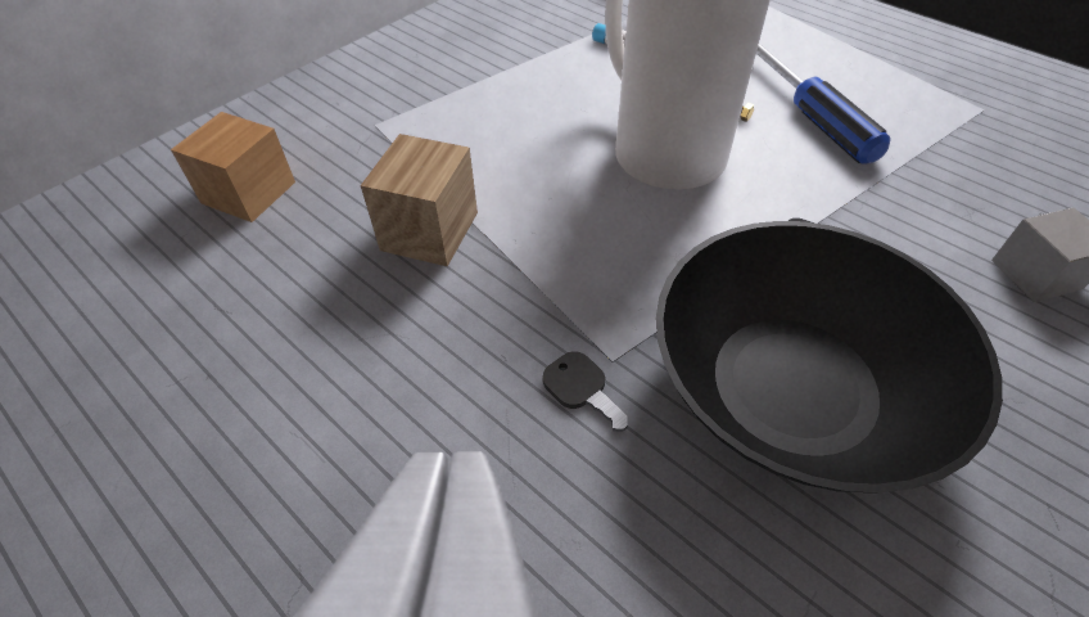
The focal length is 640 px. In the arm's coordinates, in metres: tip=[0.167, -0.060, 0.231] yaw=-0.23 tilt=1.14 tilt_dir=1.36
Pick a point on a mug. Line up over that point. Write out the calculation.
Mug: pixel (681, 84)
Where the gripper would land if it went straight down: below the image
Offset right in the image ≈ 0.086 m
Offset up in the image ≈ 0.235 m
Image right, in the arm's axes = (cos(yaw), sin(yaw)) = (cos(-0.23), sin(-0.23)) = (0.974, -0.228)
Image up, in the arm's axes = (-sin(yaw), cos(yaw)) = (0.228, 0.974)
Move = offset right × image right + offset up × image up = 0.086 × (0.974, -0.228) + 0.235 × (0.228, 0.974) = (0.137, 0.209) m
New position = tip + move = (0.167, -0.060) + (0.137, 0.209) = (0.304, 0.149) m
Length of the move = √(0.137² + 0.209²) = 0.250 m
Lined up before the move (within 0.02 m)? 0.250 ≥ 0.02, so no
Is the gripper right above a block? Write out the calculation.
Block: pixel (421, 198)
Where the gripper would land if it went straight down: below the image
Offset right in the image ≈ -0.039 m
Offset up in the image ≈ 0.181 m
Image right, in the arm's axes = (cos(yaw), sin(yaw)) = (cos(-0.23), sin(-0.23)) = (0.974, -0.228)
Image up, in the arm's axes = (-sin(yaw), cos(yaw)) = (0.228, 0.974)
Move = offset right × image right + offset up × image up = -0.039 × (0.974, -0.228) + 0.181 × (0.228, 0.974) = (0.003, 0.185) m
New position = tip + move = (0.167, -0.060) + (0.003, 0.185) = (0.170, 0.125) m
Length of the move = √(0.003² + 0.185²) = 0.185 m
Lined up (within 0.02 m)? 0.185 ≥ 0.02, so no
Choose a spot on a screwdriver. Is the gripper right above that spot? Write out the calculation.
Screwdriver: pixel (834, 113)
Where the gripper would land if it went straight down: below the image
Offset right in the image ≈ 0.189 m
Offset up in the image ≈ 0.276 m
Image right, in the arm's axes = (cos(yaw), sin(yaw)) = (cos(-0.23), sin(-0.23)) = (0.974, -0.228)
Image up, in the arm's axes = (-sin(yaw), cos(yaw)) = (0.228, 0.974)
Move = offset right × image right + offset up × image up = 0.189 × (0.974, -0.228) + 0.276 × (0.228, 0.974) = (0.247, 0.226) m
New position = tip + move = (0.167, -0.060) + (0.247, 0.226) = (0.414, 0.166) m
Length of the move = √(0.247² + 0.226²) = 0.335 m
Lined up (within 0.02 m)? 0.335 ≥ 0.02, so no
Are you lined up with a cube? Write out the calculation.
Cube: pixel (1048, 255)
Where the gripper would land if it went straight down: below the image
Offset right in the image ≈ 0.249 m
Offset up in the image ≈ 0.155 m
Image right, in the arm's axes = (cos(yaw), sin(yaw)) = (cos(-0.23), sin(-0.23)) = (0.974, -0.228)
Image up, in the arm's axes = (-sin(yaw), cos(yaw)) = (0.228, 0.974)
Move = offset right × image right + offset up × image up = 0.249 × (0.974, -0.228) + 0.155 × (0.228, 0.974) = (0.278, 0.094) m
New position = tip + move = (0.167, -0.060) + (0.278, 0.094) = (0.445, 0.034) m
Length of the move = √(0.278² + 0.094²) = 0.293 m
Lined up (within 0.02 m)? 0.293 ≥ 0.02, so no
